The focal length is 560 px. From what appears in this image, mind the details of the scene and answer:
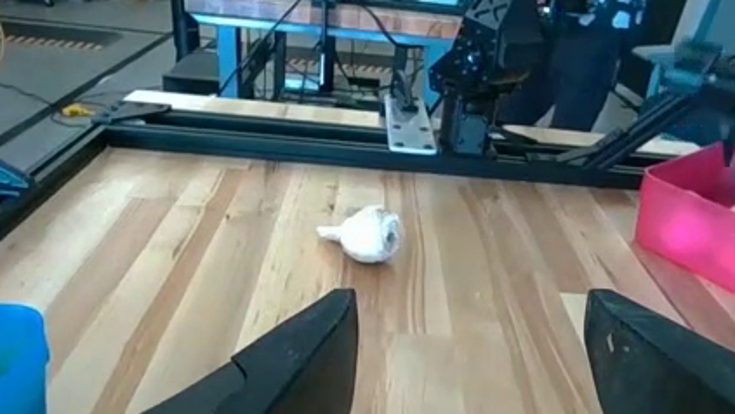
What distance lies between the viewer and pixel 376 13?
1536 mm

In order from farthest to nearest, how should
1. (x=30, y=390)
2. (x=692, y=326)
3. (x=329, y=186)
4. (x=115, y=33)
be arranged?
(x=115, y=33), (x=329, y=186), (x=692, y=326), (x=30, y=390)

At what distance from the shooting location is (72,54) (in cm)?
390.3

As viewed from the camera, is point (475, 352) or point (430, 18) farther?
point (430, 18)

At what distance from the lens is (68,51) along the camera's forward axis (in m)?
3.971

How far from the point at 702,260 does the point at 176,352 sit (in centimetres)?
40.1

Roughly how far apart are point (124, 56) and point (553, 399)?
4.215m

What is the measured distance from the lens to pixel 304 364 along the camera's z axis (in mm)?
73

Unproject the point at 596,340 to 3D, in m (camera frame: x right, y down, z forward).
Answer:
(0.041, 0.023, 0.095)

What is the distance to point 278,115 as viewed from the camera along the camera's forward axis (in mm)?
687

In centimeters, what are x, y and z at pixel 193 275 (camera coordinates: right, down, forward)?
(-12.0, 4.8, 40.6)

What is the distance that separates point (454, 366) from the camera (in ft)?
1.112

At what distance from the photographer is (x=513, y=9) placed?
19.82 inches

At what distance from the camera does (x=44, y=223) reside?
45.4cm

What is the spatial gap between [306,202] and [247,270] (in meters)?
0.114

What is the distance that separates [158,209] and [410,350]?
0.256 meters

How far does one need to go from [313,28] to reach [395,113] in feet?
3.181

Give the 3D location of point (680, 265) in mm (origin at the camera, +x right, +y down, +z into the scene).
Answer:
(268, 50, 455)

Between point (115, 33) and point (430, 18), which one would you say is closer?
point (430, 18)

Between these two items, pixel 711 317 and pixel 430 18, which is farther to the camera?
pixel 430 18

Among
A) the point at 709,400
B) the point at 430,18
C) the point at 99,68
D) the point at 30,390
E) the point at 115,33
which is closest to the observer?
the point at 709,400

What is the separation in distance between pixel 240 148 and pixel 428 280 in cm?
27.1

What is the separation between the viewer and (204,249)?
43.6cm
